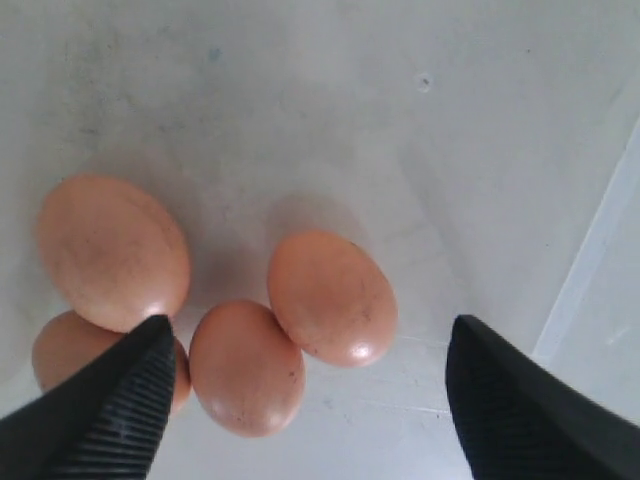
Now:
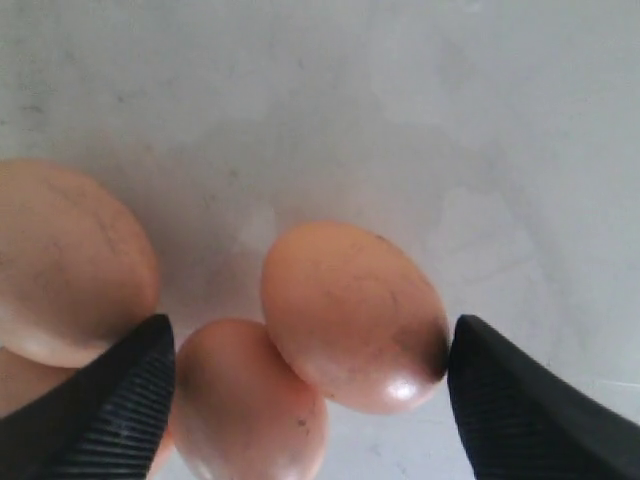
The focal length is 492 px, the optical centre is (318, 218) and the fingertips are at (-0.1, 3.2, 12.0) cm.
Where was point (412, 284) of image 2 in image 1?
[375, 277]
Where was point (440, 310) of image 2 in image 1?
[392, 295]
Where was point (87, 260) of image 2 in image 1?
[153, 253]
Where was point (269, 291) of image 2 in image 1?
[274, 279]
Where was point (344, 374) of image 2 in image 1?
[325, 338]
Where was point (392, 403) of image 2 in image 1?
[356, 358]
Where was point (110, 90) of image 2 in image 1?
[156, 123]
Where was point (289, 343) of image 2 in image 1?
[287, 316]
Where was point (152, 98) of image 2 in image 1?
[189, 131]
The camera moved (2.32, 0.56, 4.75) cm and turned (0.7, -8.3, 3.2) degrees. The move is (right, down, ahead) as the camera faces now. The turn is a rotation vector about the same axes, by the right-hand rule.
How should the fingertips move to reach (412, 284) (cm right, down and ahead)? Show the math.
Match in image 1: (375, 277)
Lens distortion: small
Without the rotation = (375, 277) rotated by (-0.7, 8.3, -3.2) degrees = (453, 279)
Parallax in x = 453 - 412 = 41 px
Pixels from centre = 453 - 318 = 135 px
Depth = (focal length × move right - pixels from centre × move ahead) / parallax = (492 × 2.32 - 135 × 4.75) / 41 = (1141.44 - 641.25) / 41 = 500.19 / 41 = 12.2 cm
Right of the camera = (x - centre x) × depth / focal length = (412 - 318) × 12.2 / 492 = 2.3 cm
Down from the camera = (y - centre y) × depth / focal length = (284 - 218) × 12.2 / 492 = 1.6 cm
Offset = (right, down, depth) - fingertips = (2.3, 1.6, 12.2) - (-0.1, 3.2, 12.0) = (2.4, -1.6, 0.2) cm
If I closed now, would that point be between the fingertips? maybe
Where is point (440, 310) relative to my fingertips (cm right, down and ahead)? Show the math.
Match in image 1: (392, 295)
Lens distortion: small
Without the rotation = (392, 295) rotated by (-0.7, 8.3, -3.2) degrees = (472, 297)
Parallax in x = 472 - 440 = 32 px
Pixels from centre = 472 - 318 = 154 px
Depth = (focal length × move right - pixels from centre × move ahead) / parallax = (492 × 2.32 - 154 × 4.75) / 32 = (1141.44 - 731.5) / 32 = 409.94 / 32 = 12.8 cm
Right of the camera = (x - centre x) × depth / focal length = (440 - 318) × 12.8 / 492 = 3.2 cm
Down from the camera = (y - centre y) × depth / focal length = (310 - 218) × 12.8 / 492 = 2.4 cm
Offset = (right, down, depth) - fingertips = (3.2, 2.4, 12.8) - (-0.1, 3.2, 12.0) = (3.3, -0.8, 0.8) cm
If I closed now, would that point be between the fingertips? maybe
